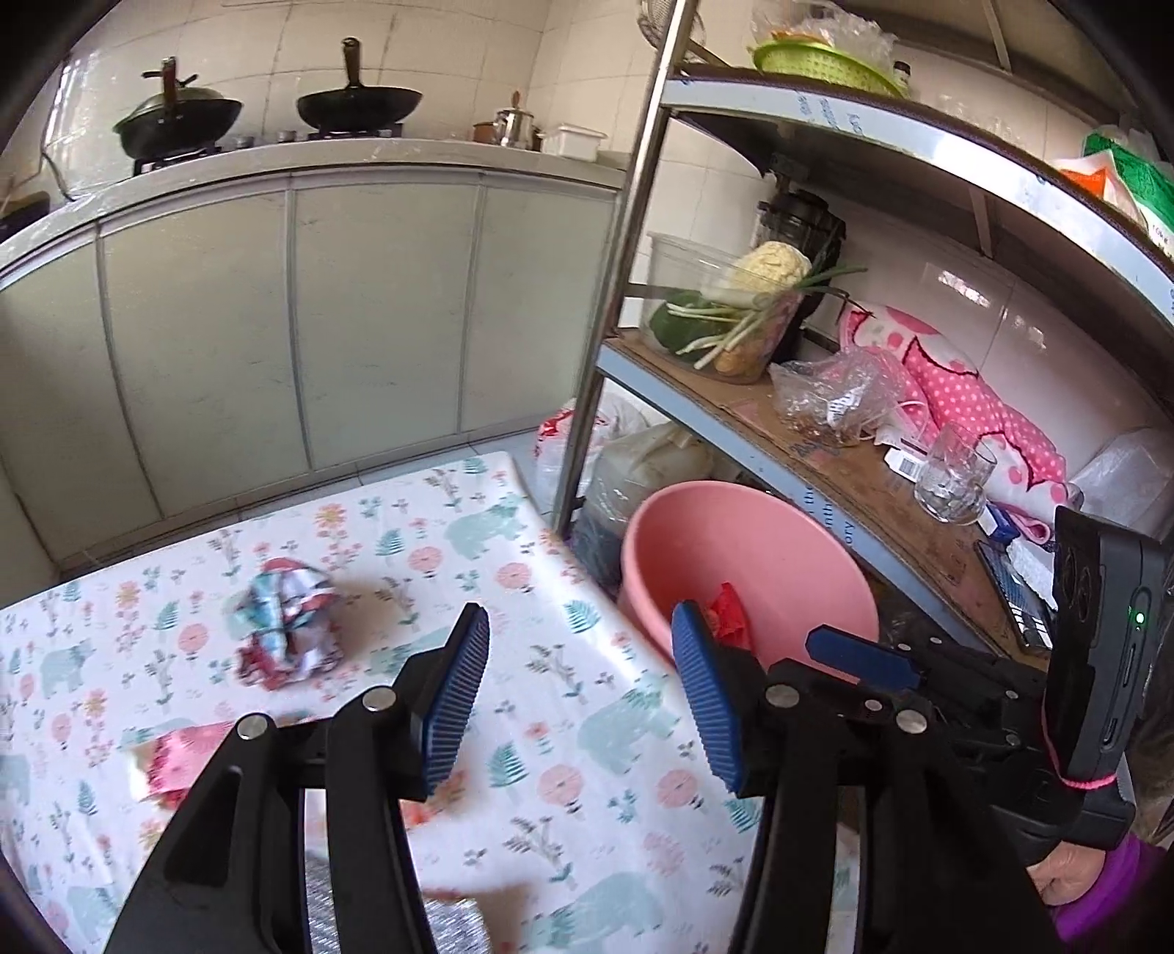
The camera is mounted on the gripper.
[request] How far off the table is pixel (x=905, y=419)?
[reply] Its height is 8.6 cm.
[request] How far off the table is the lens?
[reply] The camera is at 23.0 cm.
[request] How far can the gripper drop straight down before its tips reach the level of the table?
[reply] I'd estimate 12.2 cm.
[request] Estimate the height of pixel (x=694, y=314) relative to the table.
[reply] Its height is 10.8 cm.
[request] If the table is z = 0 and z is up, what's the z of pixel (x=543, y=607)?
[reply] It's 0.0 cm up.
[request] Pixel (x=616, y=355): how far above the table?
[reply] It's 1.6 cm up.
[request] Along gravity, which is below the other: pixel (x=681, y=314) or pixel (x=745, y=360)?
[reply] It's pixel (x=745, y=360).
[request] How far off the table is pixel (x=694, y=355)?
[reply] Its height is 5.8 cm.
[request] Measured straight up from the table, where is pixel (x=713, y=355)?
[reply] Its height is 6.6 cm.
